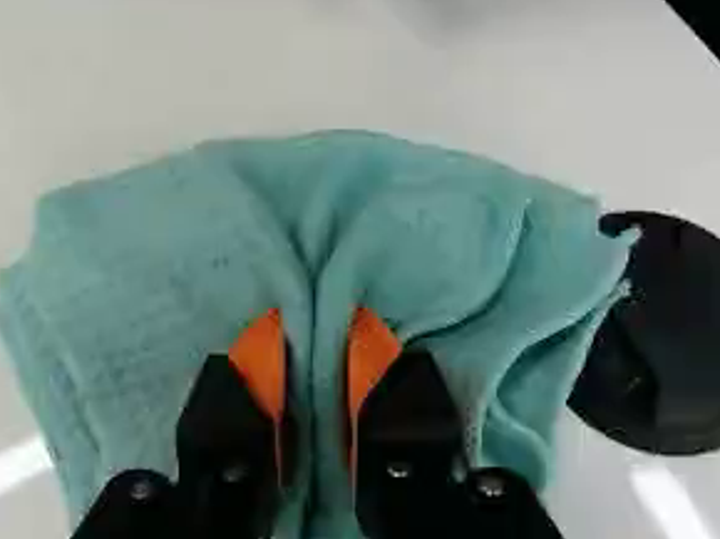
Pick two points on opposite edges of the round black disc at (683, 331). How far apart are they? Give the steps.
Actual size ~ 8.5 cm
Edges: (662, 453), (702, 230)
Size in pixels = sqrt((702 - 662)**2 + (453 - 230)**2) = 227 px
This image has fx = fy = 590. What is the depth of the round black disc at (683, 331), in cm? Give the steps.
Distance = focal length * actual size / size in pixels = 590 * 8.5 / 227 = 22.1 cm
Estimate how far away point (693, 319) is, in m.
0.215
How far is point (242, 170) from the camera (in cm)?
21.7
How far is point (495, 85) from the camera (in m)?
0.252
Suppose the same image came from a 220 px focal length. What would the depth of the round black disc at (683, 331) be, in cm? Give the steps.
Distance = focal length * actual size / size in pixels = 220 * 8.5 / 227 = 8.2 cm
